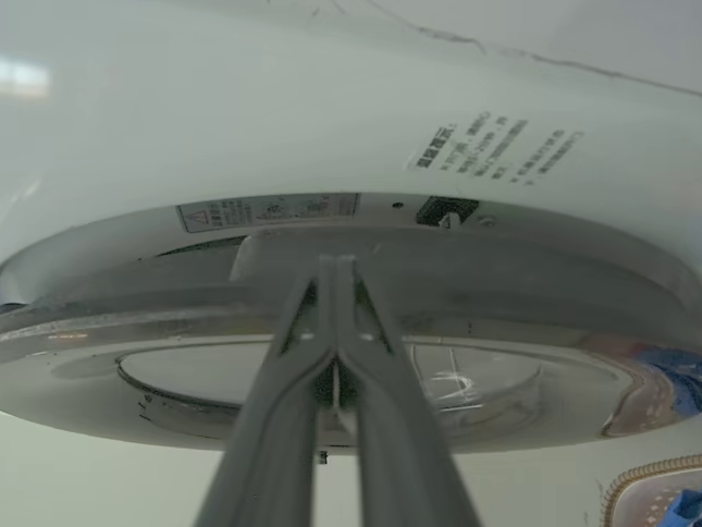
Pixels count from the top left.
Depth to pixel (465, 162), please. Roughly 19.1 centimeters.
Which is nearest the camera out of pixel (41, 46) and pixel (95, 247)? It looks like pixel (41, 46) is nearer.
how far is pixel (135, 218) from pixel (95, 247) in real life ~2.4 centimeters
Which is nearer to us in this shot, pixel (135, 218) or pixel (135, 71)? I'd say pixel (135, 71).
